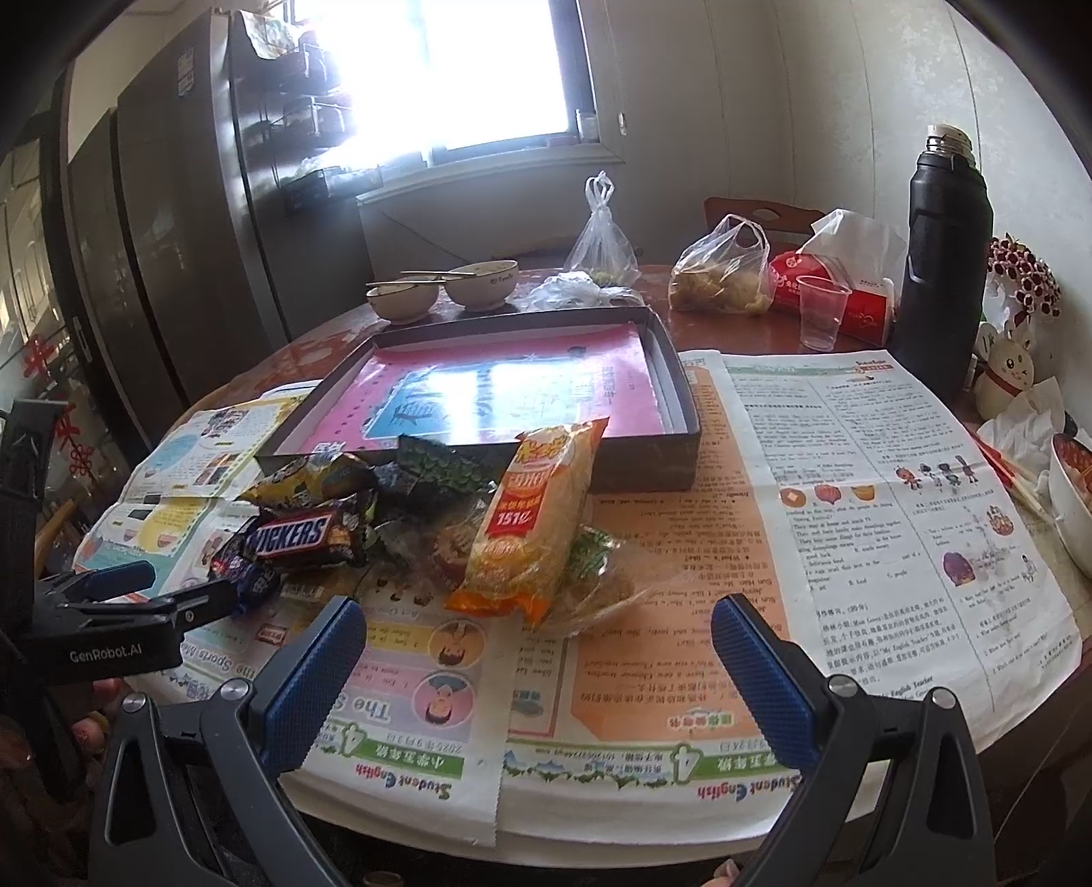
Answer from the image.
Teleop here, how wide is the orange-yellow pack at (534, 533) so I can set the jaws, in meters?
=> 0.039 m
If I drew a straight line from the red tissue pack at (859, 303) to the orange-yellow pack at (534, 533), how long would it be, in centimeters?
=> 49.8 cm
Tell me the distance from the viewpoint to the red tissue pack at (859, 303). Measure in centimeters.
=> 36.5 cm
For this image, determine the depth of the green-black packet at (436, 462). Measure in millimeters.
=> 199 mm
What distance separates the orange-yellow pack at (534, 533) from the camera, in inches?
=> 6.0 in
